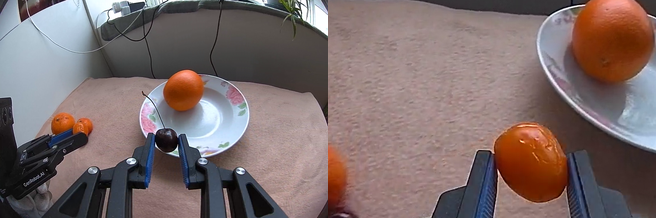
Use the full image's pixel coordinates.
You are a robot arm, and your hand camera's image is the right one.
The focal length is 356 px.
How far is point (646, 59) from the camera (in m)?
0.26
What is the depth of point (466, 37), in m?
0.30
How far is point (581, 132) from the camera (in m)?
0.24
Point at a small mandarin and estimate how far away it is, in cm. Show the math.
Pixel: (533, 149)
Endpoints: (502, 177), (562, 148)
Size in the image = √((562 - 502)² + (177 - 148)²) = 67 px
Actual size ≈ 2.2 cm
Depth = focal length · actual size / size in the image = 356 · 2.2 / 67 = 11.7 cm
